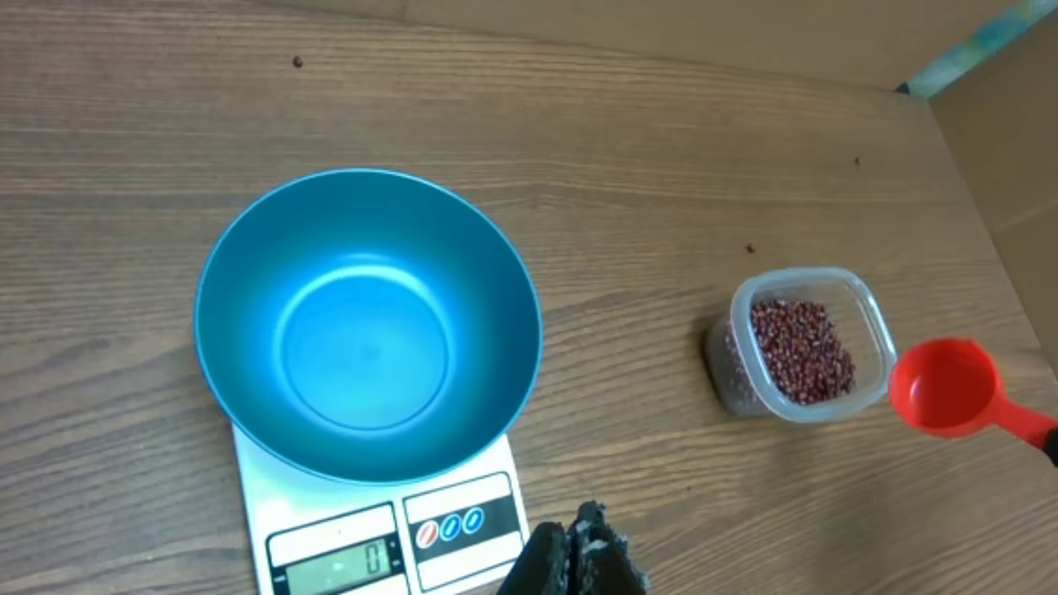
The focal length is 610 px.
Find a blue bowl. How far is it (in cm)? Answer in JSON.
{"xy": [371, 324], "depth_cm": 36.3}
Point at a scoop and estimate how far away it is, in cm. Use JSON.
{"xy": [948, 399], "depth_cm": 40.6}
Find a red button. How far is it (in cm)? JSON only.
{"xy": [429, 532], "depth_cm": 35.8}
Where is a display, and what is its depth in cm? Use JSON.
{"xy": [349, 567], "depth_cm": 33.4}
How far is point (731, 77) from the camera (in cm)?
66.9
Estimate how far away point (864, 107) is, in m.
0.774
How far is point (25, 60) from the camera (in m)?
0.364
